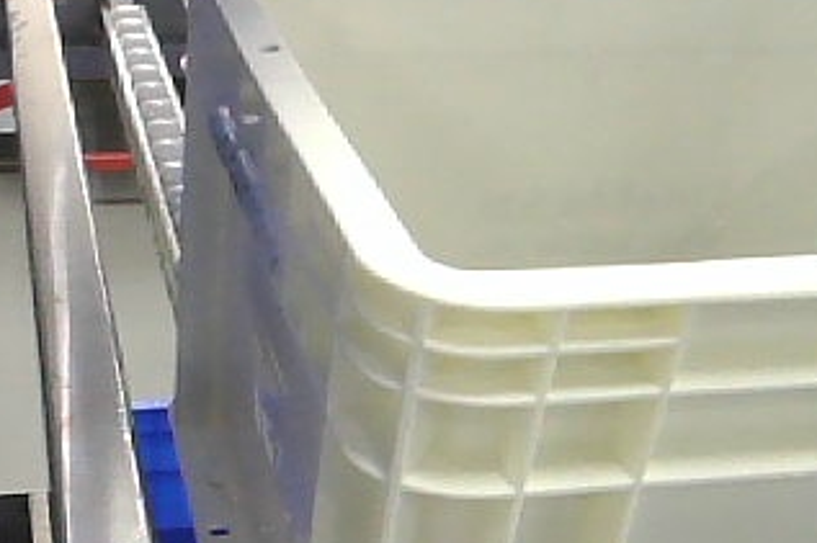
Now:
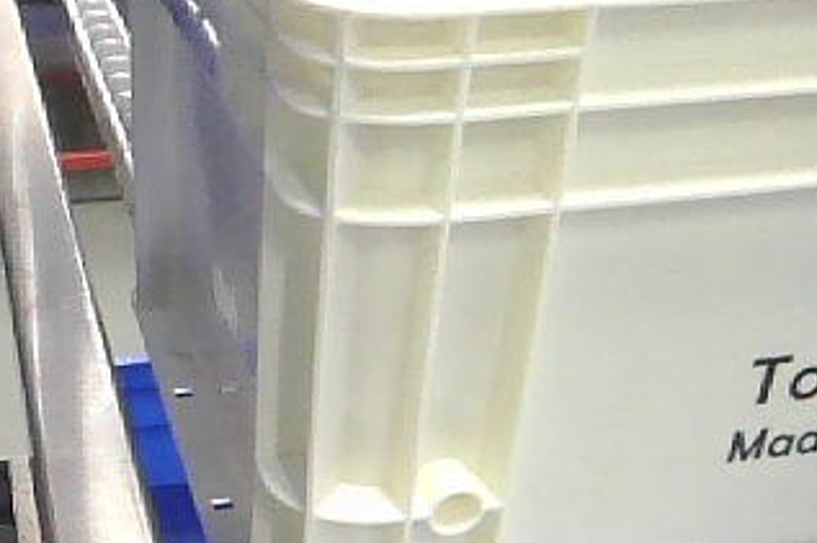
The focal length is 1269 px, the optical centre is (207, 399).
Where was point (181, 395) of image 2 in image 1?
[216, 531]
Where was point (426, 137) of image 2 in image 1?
[504, 415]
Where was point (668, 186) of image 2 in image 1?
[756, 459]
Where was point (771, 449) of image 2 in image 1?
out of view
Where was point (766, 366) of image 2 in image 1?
out of view
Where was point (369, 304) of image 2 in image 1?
out of view
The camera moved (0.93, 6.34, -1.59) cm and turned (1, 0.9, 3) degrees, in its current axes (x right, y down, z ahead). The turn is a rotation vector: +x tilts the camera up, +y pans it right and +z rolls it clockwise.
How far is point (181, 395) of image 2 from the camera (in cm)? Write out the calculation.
In image 1: (216, 531)
Lens distortion: small
With the camera's turn undone = (216, 531) rotated by (-1, -0.9, -3) degrees = (204, 553)
Shift in y = 553 − 395 = 158 px
Pixels from centre = 553 − 399 = 154 px
Depth = (focal length × move down − pixels from centre × move ahead) ÷ shift = (1269 × 6.34 − 154 × (-1.59)) ÷ 158 = (8045.46 − (-244.86)) ÷ 158 = 8290.32 ÷ 158 = 52.5 cm
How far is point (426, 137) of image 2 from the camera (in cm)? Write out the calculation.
In image 1: (504, 415)
Lens distortion: small
With the camera's turn undone = (504, 415) rotated by (-1, -0.9, -3) degrees = (484, 422)
Shift in y = 422 − 137 = 285 px
Pixels from centre = 422 − 399 = 23 px
Depth = (focal length × move down − pixels from centre × move ahead) ÷ shift = (1269 × 6.34 − 23 × (-1.59)) ÷ 285 = (8045.46 − (-36.57)) ÷ 285 = 8082.03 ÷ 285 = 28.4 cm
